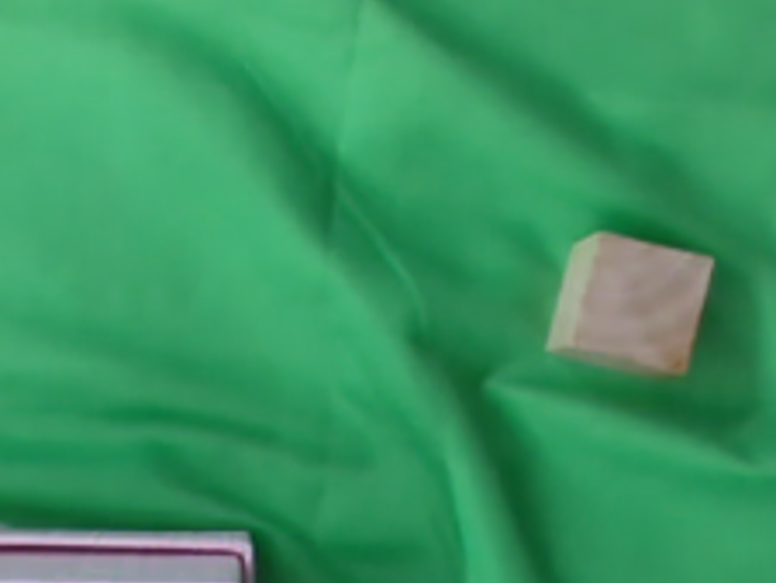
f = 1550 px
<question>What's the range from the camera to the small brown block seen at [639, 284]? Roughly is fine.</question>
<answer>around 40 centimeters</answer>
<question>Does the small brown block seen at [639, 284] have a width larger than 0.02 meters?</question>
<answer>yes</answer>
